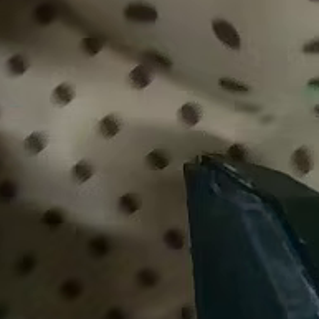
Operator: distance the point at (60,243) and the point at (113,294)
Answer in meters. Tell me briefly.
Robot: Straight-line distance, the point at (60,243) to the point at (113,294): 0.014 m.
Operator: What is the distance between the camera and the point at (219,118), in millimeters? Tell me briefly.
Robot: The point at (219,118) is at a depth of 114 mm.
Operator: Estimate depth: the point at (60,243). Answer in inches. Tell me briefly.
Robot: The point at (60,243) lies at roughly 5.0 in from the camera.
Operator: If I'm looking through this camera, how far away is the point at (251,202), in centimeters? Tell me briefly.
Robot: The depth of the point at (251,202) is 8.1 cm.
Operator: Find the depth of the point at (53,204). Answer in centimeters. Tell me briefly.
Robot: The range from the camera to the point at (53,204) is 12.2 cm.
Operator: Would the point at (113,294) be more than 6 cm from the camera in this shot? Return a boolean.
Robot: true
